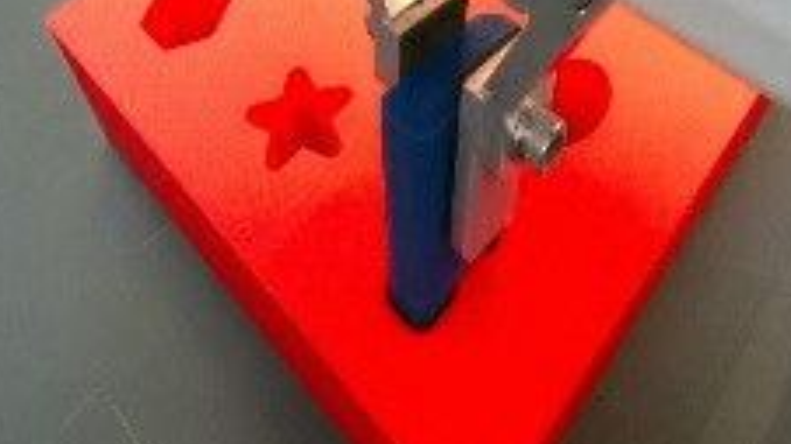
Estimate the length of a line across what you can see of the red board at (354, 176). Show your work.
Actual span ≈ 23.2 cm
Opposite edges: (70, 1), (617, 339)
Apparent span = sqrt((617 - 70)^2 + (339 - 1)^2) = 643 px
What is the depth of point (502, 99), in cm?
11.2
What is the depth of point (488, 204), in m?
0.134
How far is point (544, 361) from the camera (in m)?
0.152
